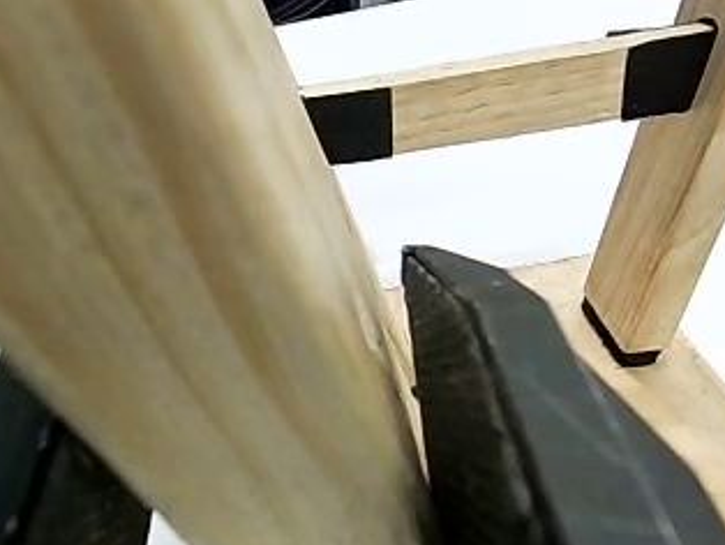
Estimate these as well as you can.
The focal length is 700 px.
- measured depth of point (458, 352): 0.071 meters
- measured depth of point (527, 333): 0.069 meters
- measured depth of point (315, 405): 0.066 meters
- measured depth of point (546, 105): 0.208 meters
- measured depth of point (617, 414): 0.064 meters
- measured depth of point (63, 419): 0.060 meters
